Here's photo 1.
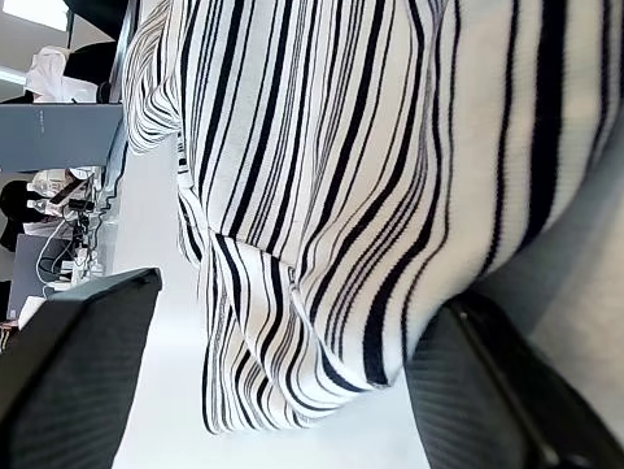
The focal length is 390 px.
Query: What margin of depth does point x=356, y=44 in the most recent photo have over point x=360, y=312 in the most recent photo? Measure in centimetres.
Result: 4 centimetres
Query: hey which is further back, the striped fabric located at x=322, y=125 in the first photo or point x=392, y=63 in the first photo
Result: the striped fabric located at x=322, y=125 in the first photo
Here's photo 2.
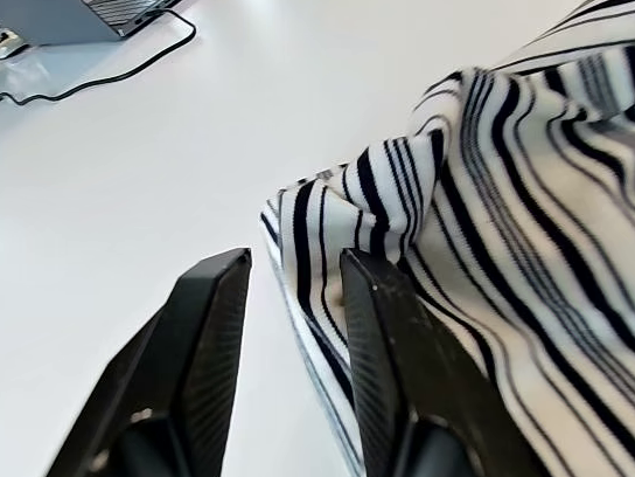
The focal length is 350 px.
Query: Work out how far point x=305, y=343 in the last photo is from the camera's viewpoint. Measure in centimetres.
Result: 12 centimetres
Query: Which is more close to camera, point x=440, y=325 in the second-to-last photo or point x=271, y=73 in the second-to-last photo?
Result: point x=440, y=325 in the second-to-last photo
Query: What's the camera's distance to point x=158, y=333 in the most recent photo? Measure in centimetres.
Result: 6 centimetres
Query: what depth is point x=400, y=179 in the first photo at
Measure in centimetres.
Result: 9 centimetres
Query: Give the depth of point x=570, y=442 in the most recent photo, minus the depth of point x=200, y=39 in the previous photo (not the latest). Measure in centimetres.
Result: -9 centimetres
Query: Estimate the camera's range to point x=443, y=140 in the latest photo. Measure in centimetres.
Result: 11 centimetres
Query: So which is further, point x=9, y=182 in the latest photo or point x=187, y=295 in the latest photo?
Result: point x=9, y=182 in the latest photo
